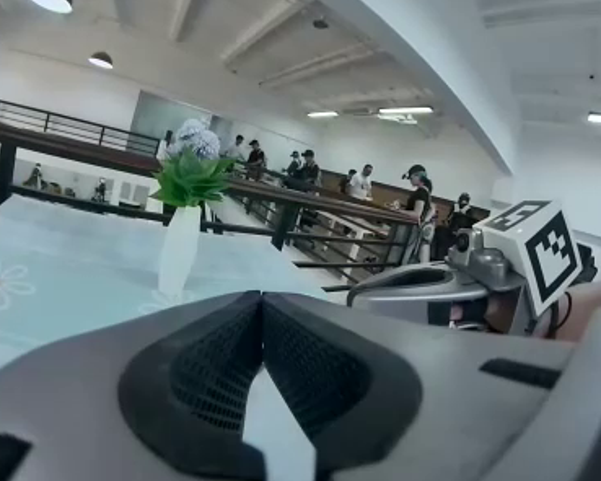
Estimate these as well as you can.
<question>Let me know the depth of pixel x=240, y=48. Answer in m. Just the number.</question>
<answer>3.86</answer>
<question>the depth at pixel x=285, y=20 (m)? Just the number.</question>
<answer>2.89</answer>
<question>is pixel x=326, y=388 more distant from the lens than pixel x=188, y=79
Return a boolean.</question>
<answer>False</answer>
